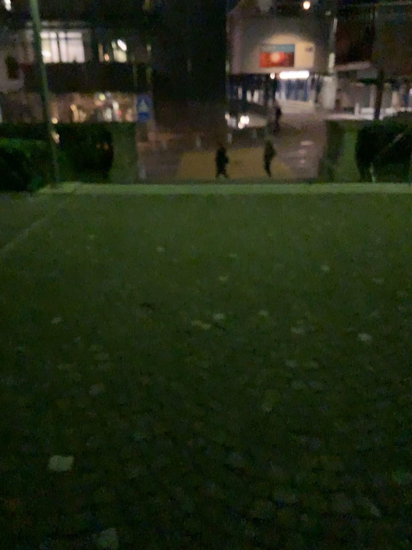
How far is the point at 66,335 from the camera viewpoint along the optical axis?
3051 mm

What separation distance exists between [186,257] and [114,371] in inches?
78.8

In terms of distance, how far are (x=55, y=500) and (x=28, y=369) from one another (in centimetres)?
102

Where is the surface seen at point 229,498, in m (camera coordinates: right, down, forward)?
(0.10, 0.89, 1.81)

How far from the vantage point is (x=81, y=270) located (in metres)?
4.18

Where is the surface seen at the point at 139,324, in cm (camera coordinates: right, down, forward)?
(-45, 38, 320)

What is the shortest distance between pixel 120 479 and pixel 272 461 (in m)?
0.64

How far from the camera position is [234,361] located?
2760mm

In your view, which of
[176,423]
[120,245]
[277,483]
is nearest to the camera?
[277,483]

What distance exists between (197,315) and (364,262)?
1853mm

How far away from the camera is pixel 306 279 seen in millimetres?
3936

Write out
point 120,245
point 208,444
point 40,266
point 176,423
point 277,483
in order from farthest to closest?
point 120,245 > point 40,266 > point 176,423 > point 208,444 > point 277,483

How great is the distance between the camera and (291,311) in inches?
133

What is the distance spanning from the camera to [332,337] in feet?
9.86

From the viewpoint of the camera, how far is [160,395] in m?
2.45

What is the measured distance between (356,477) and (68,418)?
4.39 feet

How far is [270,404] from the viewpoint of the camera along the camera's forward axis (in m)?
2.37

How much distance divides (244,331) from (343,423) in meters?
1.02

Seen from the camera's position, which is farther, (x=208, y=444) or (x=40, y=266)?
(x=40, y=266)

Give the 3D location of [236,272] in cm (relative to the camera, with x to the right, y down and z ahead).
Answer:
(27, 3, 411)

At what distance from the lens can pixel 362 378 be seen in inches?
101

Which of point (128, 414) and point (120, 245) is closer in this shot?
point (128, 414)
